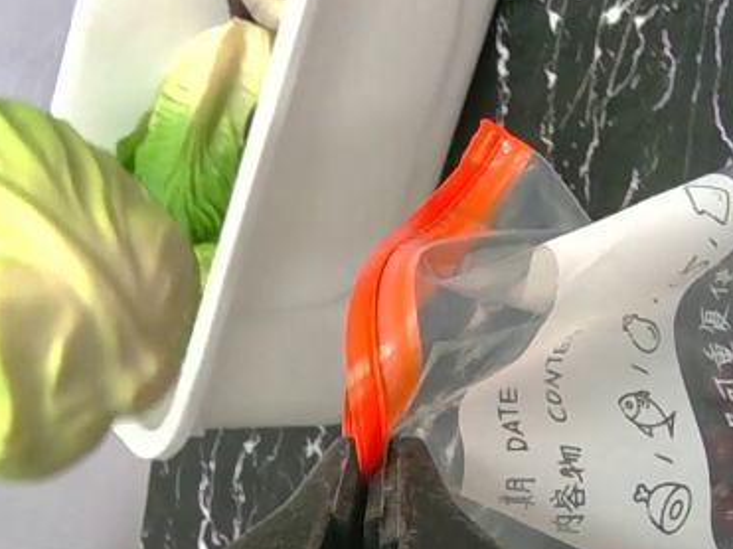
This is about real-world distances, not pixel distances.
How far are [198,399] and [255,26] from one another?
31.8 centimetres

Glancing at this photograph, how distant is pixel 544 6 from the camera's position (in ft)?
1.61

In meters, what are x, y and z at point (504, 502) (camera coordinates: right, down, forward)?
(0.024, 0.040, 0.146)

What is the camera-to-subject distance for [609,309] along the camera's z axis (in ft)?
0.51

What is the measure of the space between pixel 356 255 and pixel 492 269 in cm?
34.4

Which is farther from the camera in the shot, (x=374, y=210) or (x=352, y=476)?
(x=374, y=210)

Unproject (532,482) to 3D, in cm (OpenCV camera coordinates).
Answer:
(3.0, 3.7, 14.9)

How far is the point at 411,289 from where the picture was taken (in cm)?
13.4

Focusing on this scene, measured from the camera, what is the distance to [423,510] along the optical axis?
4.13 inches

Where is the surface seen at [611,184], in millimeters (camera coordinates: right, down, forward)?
(124, -45, 431)

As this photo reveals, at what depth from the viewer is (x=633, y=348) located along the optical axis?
0.16 meters

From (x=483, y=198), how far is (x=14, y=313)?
0.11m

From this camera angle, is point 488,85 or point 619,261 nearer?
point 619,261

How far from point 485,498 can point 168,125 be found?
53.1cm

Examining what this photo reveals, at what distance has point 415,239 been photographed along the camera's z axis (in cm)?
14.7

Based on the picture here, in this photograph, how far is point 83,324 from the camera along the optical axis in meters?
0.20

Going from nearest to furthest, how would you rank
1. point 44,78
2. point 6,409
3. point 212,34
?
point 6,409 < point 212,34 < point 44,78

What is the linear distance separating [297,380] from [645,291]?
0.35 m

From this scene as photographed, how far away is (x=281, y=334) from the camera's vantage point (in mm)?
469

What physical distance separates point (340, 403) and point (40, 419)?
12.96 inches

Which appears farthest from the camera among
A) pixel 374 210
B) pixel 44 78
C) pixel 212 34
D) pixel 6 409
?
pixel 44 78

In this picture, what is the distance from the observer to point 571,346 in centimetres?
15.3

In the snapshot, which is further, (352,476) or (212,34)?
(212,34)
